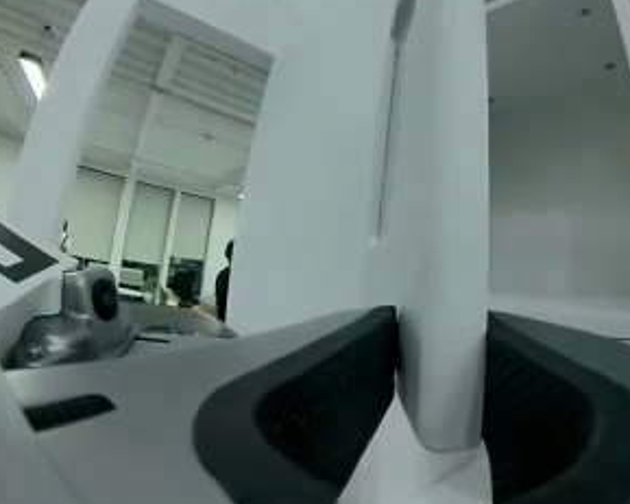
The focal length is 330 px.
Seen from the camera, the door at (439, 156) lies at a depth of 89 mm.
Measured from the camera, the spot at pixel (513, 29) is 262 mm away.
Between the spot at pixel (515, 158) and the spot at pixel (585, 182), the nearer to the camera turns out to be the spot at pixel (585, 182).
